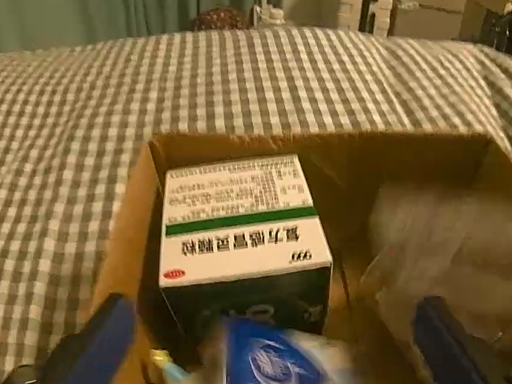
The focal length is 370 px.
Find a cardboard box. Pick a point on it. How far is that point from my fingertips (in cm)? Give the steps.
Where the fingertips would meet: at (273, 292), depth ≈ 13.1 cm
Cardboard box: at (242, 239), depth ≈ 16.1 cm
Ahead = object depth - fingertip depth = 16.1 - 13.1 = 3.0 cm
Right of the fingertips ≈ -1.3 cm
Down from the fingertips ≈ -1.6 cm
Straight-line distance = sqrt(ahead^2 + right^2 + down^2) = sqrt(3.0^2 + (-1.3)^2 + (-1.6)^2) = 3.6 cm
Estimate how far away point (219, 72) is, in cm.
41.2
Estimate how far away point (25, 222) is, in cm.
26.3
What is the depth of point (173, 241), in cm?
16.1
